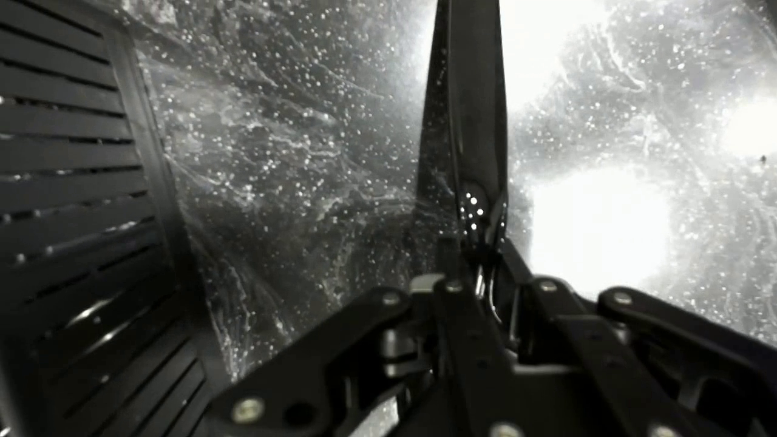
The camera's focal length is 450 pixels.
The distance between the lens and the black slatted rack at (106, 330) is 13.5 cm.
